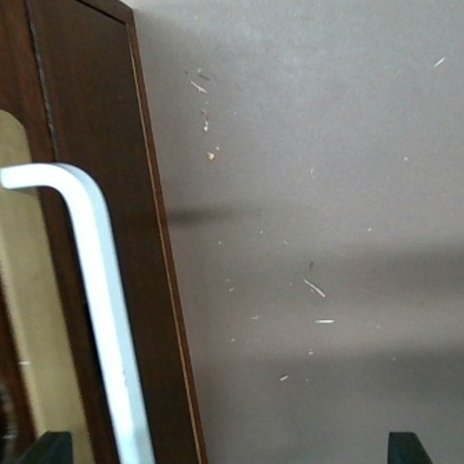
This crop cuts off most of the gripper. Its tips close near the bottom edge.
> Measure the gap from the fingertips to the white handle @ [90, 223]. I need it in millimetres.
~88 millimetres
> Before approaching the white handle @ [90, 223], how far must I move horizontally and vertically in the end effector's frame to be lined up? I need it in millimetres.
left by 48 millimetres / up by 70 millimetres
